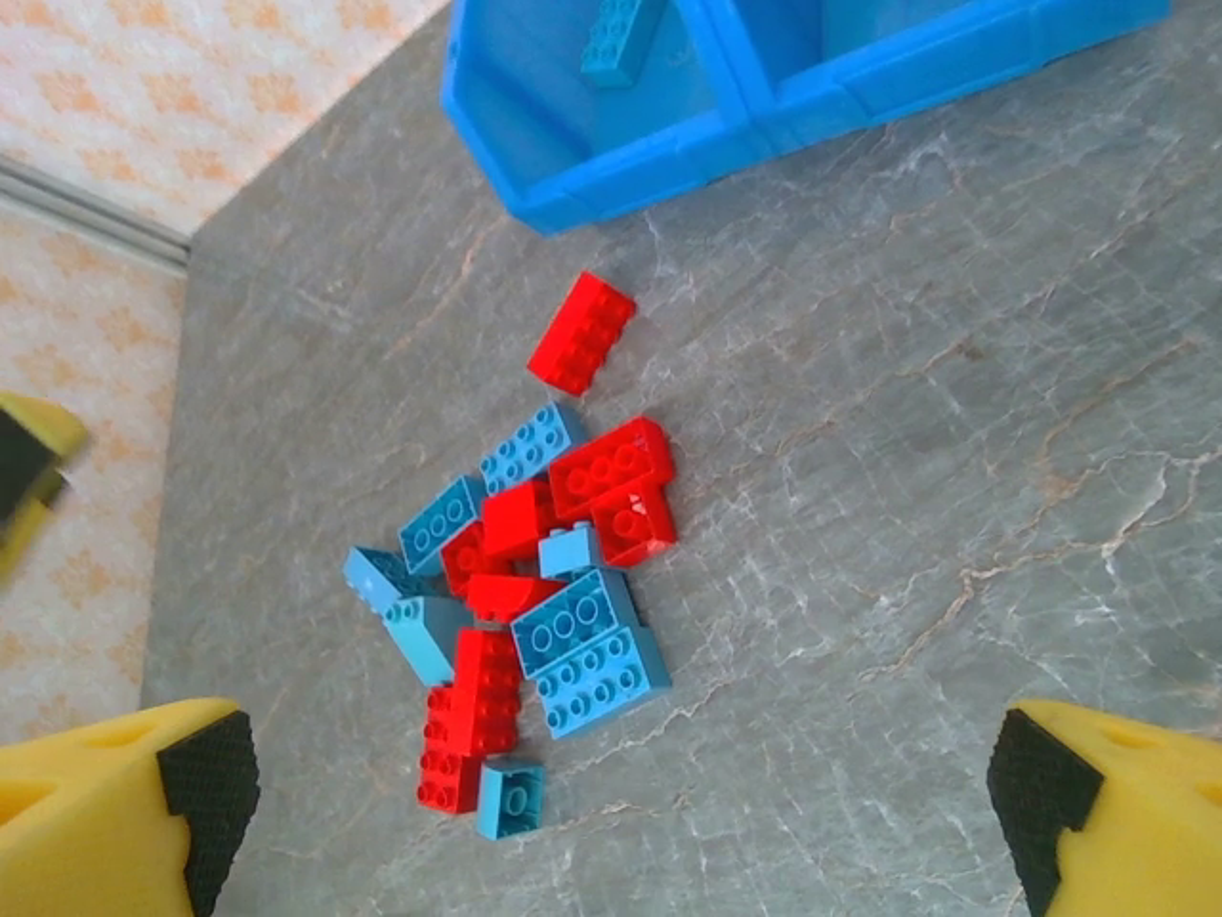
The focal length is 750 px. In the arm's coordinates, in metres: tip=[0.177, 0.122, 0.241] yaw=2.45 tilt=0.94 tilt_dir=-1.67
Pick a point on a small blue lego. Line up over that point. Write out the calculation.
Small blue lego: pixel (510, 784)
Going straight down, the gripper lands at: (1009, 691)
Gap right in the picture ≈ -0.232 m
Gap up in the picture ≈ -0.048 m
Picture right, in the arm's axes = (cos(yaw), sin(yaw)) = (cos(2.45), sin(2.45)) = (-0.770, 0.638)
Picture up, in the arm's axes = (-sin(yaw), cos(yaw)) = (-0.638, -0.770)
Move = gap right × picture right + gap up × picture up = -0.232 × (-0.770, 0.638) + (-0.048) × (-0.638, -0.770) = (0.209, -0.111) m
Target = tip + move = (0.177, 0.122) + (0.209, -0.111) = (0.386, 0.011) m
Distance to move = √(0.209² + (-0.111)²) = 0.237 m
Already lined up (within 0.02 m)? 0.237 ≥ 0.02, so no
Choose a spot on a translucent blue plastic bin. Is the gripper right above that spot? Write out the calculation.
Translucent blue plastic bin: pixel (749, 81)
Going straight down, the gripper lands at: (1009, 691)
Gap right in the picture ≈ -0.056 m
Gap up in the picture ≈ 0.253 m
Picture right, in the arm's axes = (cos(yaw), sin(yaw)) = (cos(2.45), sin(2.45)) = (-0.770, 0.638)
Picture up, in the arm's axes = (-sin(yaw), cos(yaw)) = (-0.638, -0.770)
Move = gap right × picture right + gap up × picture up = -0.056 × (-0.770, 0.638) + 0.253 × (-0.638, -0.770) = (-0.118, -0.231) m
Target = tip + move = (0.177, 0.122) + (-0.118, -0.231) = (0.059, -0.109) m
Distance to move = √((-0.118)² + (-0.231)²) = 0.259 m
Lined up (within 0.02 m)? 0.259 ≥ 0.02, so no
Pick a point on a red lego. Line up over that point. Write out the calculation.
Red lego: pixel (592, 319)
Going straight down, the gripper lands at: (1009, 691)
Gap right in the picture ≈ -0.177 m
Gap up in the picture ≈ 0.191 m
Picture right, in the arm's axes = (cos(yaw), sin(yaw)) = (cos(2.45), sin(2.45)) = (-0.770, 0.638)
Picture up, in the arm's axes = (-sin(yaw), cos(yaw)) = (-0.638, -0.770)
Move = gap right × picture right + gap up × picture up = -0.177 × (-0.770, 0.638) + 0.191 × (-0.638, -0.770) = (0.014, -0.260) m
Target = tip + move = (0.177, 0.122) + (0.014, -0.260) = (0.191, -0.138) m
Distance to move = √(0.014² + (-0.260)²) = 0.260 m
Already lined up (within 0.02 m)? 0.260 ≥ 0.02, so no
